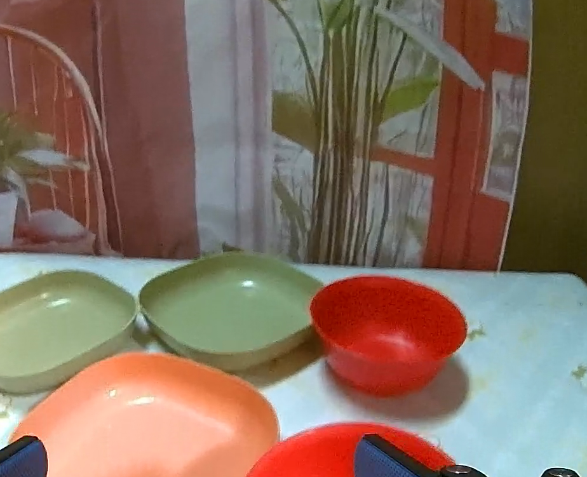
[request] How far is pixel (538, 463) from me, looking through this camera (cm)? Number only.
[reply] 26.9
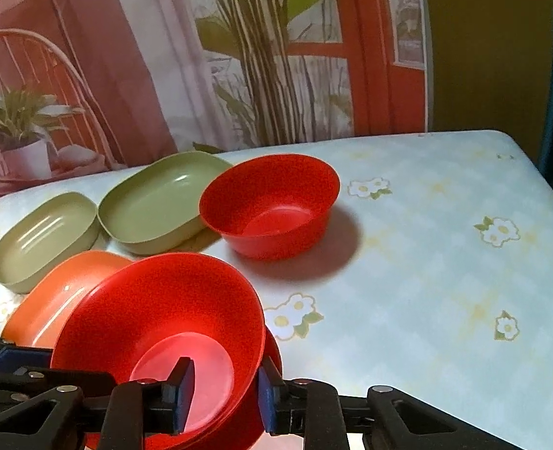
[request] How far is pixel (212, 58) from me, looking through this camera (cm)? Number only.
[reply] 46.9
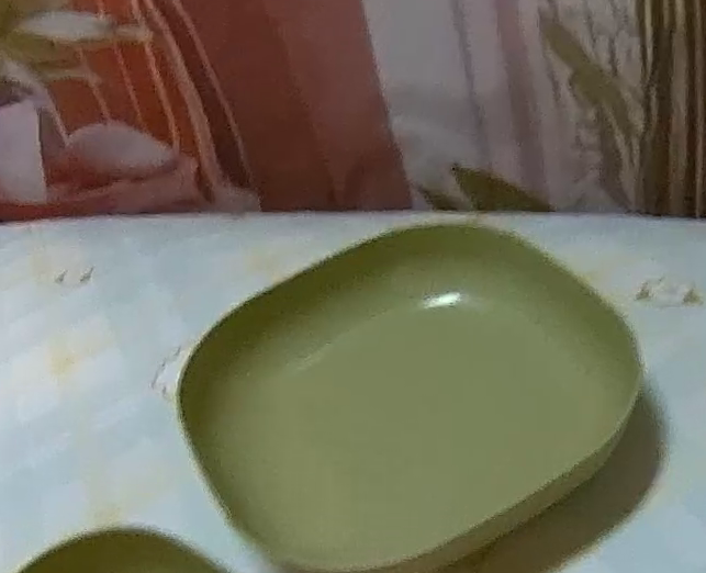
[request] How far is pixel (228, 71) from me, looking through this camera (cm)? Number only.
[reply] 48.6
